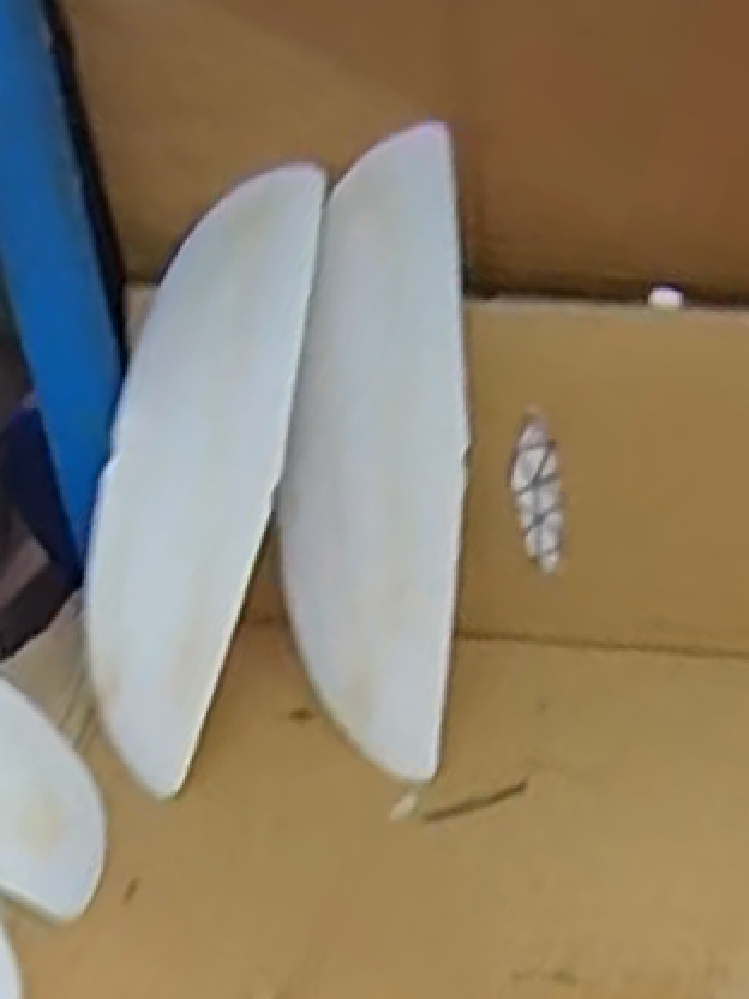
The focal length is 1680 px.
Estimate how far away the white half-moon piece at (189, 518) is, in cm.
60.1
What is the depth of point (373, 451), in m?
0.588
